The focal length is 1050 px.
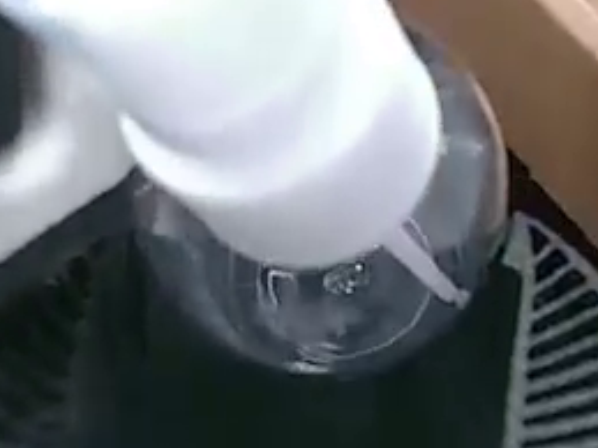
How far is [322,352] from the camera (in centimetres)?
11.7

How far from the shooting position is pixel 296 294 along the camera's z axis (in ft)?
0.37

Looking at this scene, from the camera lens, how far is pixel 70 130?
0.337 ft

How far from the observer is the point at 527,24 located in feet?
0.64

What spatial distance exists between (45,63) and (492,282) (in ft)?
0.18

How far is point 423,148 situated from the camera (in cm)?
10.2

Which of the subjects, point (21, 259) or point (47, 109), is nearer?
point (47, 109)

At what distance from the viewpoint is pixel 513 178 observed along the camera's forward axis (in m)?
0.23

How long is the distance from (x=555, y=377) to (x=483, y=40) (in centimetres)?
11.7

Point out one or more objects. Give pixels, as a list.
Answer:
- round bottle (264, 273)

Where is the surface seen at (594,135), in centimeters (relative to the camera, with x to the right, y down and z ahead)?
(5.6, -1.7, 20.0)

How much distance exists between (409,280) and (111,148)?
3.5 centimetres

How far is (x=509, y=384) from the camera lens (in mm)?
108

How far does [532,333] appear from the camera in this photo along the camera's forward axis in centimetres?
11.4

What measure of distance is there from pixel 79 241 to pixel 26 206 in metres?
0.12

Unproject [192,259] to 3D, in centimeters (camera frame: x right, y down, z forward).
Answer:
(-1.2, 0.4, 11.7)

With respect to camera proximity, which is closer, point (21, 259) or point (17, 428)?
point (17, 428)
